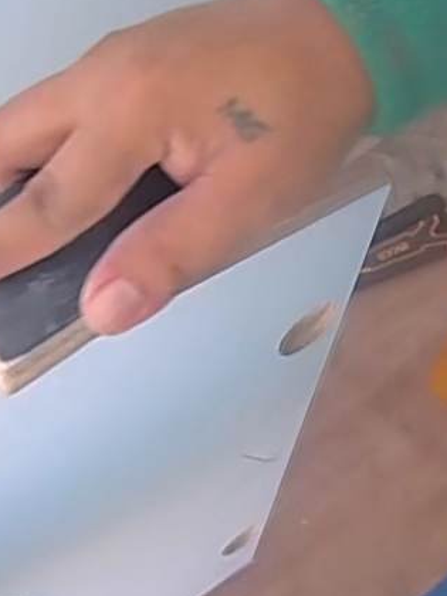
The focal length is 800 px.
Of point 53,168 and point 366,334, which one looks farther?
point 366,334

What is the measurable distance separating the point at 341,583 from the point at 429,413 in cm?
18.8

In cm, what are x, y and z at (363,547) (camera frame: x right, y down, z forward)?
(12.0, 21.2, 72.4)

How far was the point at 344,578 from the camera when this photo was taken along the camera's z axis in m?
0.708

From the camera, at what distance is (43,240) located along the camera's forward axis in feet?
0.780

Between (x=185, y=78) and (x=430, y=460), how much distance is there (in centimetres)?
61.9

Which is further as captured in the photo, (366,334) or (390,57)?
(366,334)

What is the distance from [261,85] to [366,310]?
2.132ft

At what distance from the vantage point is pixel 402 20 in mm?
243

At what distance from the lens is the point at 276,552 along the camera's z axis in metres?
0.708

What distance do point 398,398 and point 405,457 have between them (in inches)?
2.43

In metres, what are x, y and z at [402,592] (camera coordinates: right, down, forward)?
(0.148, 0.243, 0.707)

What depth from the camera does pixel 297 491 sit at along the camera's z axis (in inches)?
29.19

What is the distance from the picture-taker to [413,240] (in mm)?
895

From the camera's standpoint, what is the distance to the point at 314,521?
73.1cm

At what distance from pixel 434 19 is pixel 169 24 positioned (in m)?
0.083

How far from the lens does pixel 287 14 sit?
0.816 ft

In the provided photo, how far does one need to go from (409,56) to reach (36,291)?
0.137 meters

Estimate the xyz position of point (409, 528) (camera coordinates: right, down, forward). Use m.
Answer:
(0.162, 0.199, 0.735)

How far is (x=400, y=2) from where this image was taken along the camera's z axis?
9.54 inches

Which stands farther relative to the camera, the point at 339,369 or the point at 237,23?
the point at 339,369
